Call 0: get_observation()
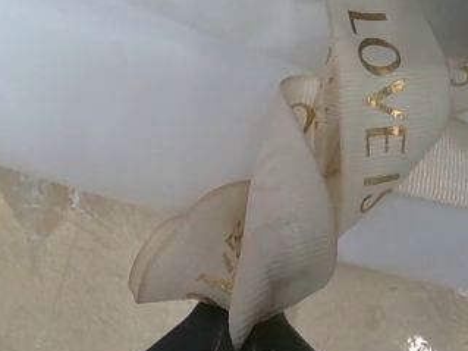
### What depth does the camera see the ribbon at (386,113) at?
124 millimetres

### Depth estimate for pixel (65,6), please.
149 millimetres

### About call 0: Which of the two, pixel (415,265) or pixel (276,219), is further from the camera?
Pixel (415,265)

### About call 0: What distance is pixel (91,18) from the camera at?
149 millimetres

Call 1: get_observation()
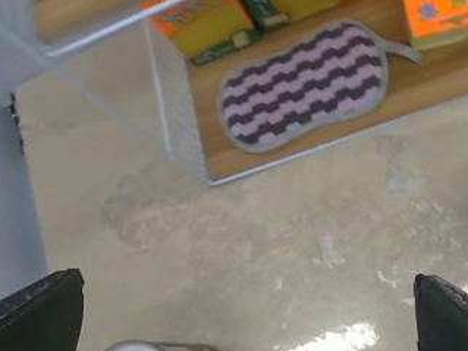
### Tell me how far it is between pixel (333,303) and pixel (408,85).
194 millimetres

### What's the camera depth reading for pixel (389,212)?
470 millimetres

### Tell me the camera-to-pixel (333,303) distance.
466 millimetres

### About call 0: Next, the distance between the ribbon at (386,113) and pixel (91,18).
78 millimetres

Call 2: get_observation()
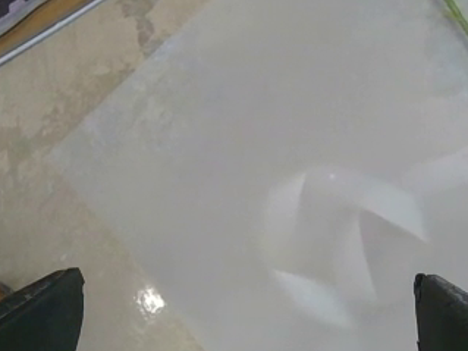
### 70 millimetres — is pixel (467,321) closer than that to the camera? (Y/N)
N

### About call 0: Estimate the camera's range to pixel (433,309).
199 millimetres

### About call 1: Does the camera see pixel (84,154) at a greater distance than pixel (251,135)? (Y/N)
Y

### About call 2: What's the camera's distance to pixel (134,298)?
414 millimetres

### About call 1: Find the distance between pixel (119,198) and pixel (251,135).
155 millimetres

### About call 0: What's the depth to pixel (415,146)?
130 millimetres

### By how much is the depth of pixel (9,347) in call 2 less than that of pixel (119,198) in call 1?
461 millimetres

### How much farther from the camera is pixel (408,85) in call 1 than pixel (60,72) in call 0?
328 millimetres

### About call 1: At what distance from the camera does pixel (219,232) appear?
521 millimetres

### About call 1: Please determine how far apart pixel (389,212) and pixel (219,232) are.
153 millimetres

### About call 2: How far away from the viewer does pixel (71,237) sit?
428 millimetres

